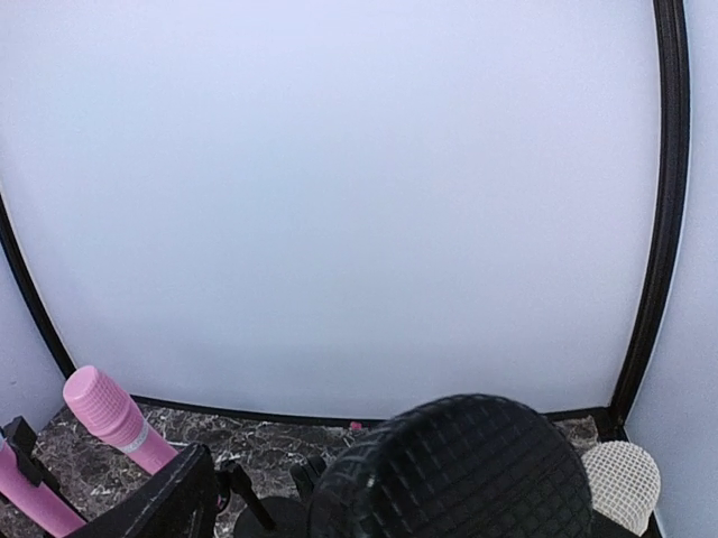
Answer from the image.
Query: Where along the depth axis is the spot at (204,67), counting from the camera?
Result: 42.3 cm
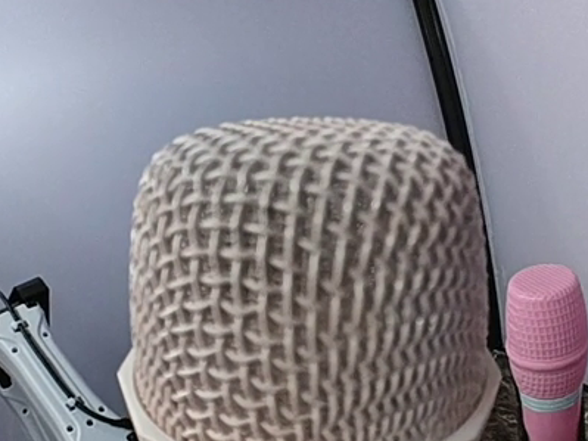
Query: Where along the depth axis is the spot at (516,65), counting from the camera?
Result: 70.6 cm
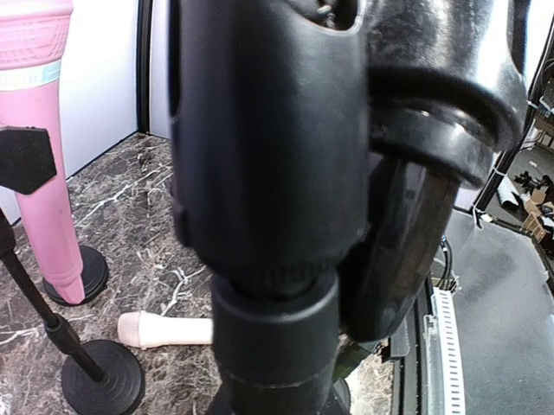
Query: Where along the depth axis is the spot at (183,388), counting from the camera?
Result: 7.4 cm
